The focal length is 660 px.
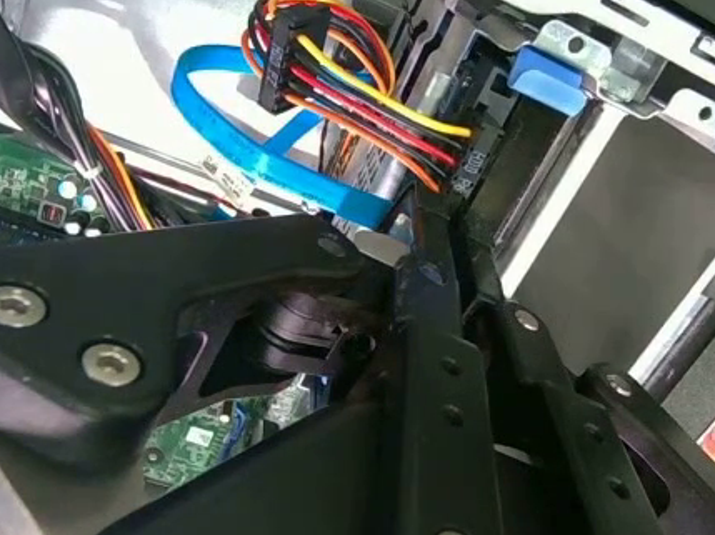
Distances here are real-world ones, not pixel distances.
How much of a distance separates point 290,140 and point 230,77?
0.071m

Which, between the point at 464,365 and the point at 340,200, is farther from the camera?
the point at 340,200

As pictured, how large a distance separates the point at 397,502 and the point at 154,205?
20.7cm

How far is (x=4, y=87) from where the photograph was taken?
0.610 ft

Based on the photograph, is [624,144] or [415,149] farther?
[624,144]

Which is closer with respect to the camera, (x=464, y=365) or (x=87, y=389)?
(x=87, y=389)

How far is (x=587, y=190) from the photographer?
0.880ft

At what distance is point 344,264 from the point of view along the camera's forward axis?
0.113m

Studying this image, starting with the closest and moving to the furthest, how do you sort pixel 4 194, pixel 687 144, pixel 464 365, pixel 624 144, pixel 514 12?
pixel 464 365
pixel 514 12
pixel 687 144
pixel 624 144
pixel 4 194

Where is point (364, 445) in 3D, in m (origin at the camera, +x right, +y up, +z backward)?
(0.001, -0.023, -0.084)

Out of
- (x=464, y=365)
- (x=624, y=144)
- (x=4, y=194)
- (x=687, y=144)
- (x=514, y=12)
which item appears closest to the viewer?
(x=464, y=365)

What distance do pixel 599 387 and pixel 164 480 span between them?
0.329 metres

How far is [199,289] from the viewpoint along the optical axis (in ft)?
0.297

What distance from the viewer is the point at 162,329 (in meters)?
0.081

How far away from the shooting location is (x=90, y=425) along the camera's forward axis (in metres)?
0.068

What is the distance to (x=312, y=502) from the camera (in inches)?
2.87

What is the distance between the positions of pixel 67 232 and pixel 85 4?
9.8 cm

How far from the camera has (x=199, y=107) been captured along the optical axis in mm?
160

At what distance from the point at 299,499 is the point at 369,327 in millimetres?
49

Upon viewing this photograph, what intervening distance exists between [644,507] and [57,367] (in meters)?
0.072

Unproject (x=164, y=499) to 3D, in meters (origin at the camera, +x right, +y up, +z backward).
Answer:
(-0.020, -0.024, -0.068)

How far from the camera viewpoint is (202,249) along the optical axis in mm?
98

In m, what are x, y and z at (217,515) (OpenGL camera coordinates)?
(-0.014, -0.025, -0.067)
